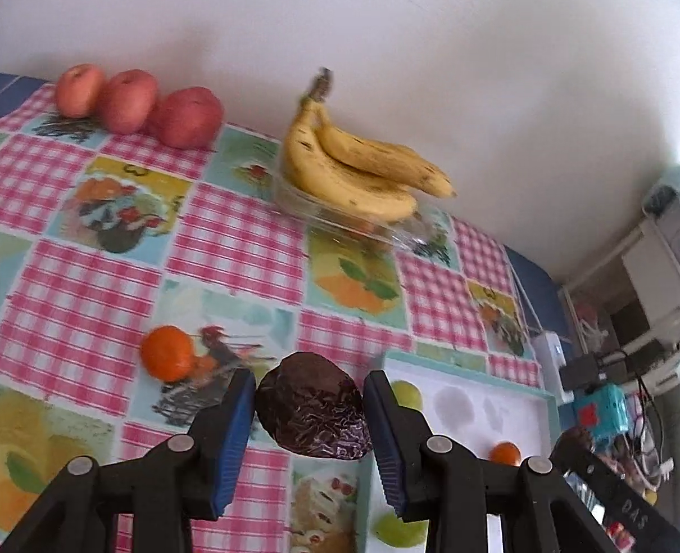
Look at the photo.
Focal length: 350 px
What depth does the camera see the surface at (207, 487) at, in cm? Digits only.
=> 6.0
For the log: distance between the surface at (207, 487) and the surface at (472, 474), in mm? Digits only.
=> 57
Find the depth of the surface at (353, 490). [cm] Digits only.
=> 23.8
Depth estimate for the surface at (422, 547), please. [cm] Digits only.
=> 22.7
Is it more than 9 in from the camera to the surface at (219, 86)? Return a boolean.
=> True
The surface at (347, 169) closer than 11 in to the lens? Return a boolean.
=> False
